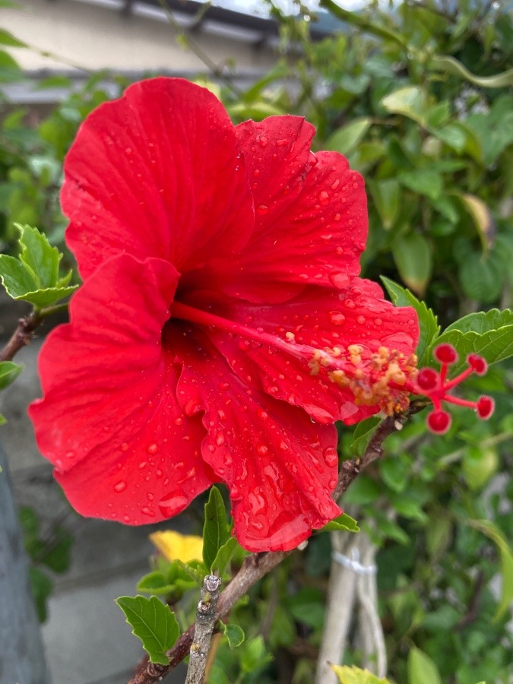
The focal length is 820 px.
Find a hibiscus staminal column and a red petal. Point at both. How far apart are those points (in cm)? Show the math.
Hibiscus staminal column: pixel (334, 363), depth ≈ 20.8 cm
Red petal: pixel (118, 400), depth ≈ 19.6 cm
Difference in the image plane ≈ 5.3 cm
Depth difference = 20.8 - 19.6 = 1.2 cm
Total distance = √(difference in the image plane² + depth difference²) = √(5.3² + 1.2²) = 5.4 cm
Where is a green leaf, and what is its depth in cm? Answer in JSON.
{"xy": [422, 313], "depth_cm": 22.8}
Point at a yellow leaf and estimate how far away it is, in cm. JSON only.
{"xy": [178, 546], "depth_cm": 29.5}
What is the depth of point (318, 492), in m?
0.204
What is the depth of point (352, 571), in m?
0.371
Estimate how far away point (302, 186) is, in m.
0.222
